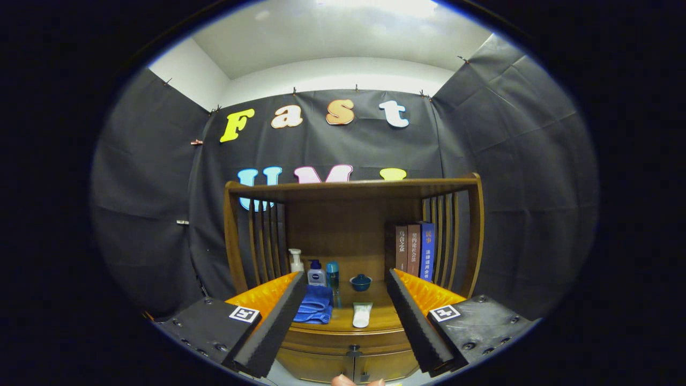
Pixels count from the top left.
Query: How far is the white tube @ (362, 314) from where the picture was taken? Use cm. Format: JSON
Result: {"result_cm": 35.7}
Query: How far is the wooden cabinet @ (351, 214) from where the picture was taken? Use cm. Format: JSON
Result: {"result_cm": 66.2}
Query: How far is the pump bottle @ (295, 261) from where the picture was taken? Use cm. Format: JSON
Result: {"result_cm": 52.4}
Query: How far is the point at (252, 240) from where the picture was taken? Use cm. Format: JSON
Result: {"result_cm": 41.4}
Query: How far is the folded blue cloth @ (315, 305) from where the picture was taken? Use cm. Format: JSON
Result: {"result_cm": 35.7}
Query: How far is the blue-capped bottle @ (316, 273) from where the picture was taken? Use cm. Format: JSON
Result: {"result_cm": 53.5}
